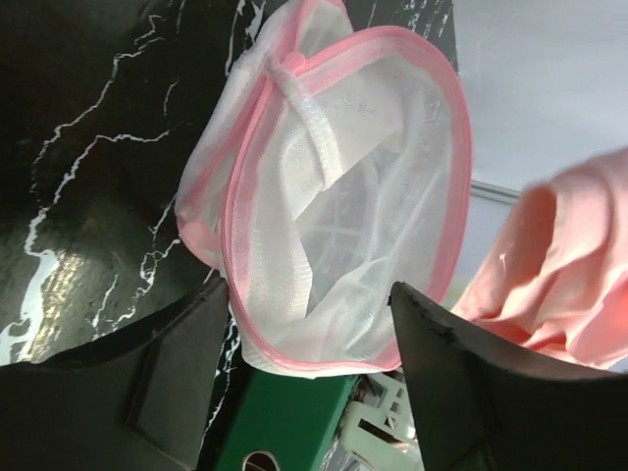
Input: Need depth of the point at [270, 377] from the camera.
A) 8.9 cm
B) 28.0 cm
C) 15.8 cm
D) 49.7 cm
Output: B
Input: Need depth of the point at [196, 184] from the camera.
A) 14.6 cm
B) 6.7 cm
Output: A
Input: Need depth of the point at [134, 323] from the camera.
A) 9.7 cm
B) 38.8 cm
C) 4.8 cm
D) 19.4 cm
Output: A
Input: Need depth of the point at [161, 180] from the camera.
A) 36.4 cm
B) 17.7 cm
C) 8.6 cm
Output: B
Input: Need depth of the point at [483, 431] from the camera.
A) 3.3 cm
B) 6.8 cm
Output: B
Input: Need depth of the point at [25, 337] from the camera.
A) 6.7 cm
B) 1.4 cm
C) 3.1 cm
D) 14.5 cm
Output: D
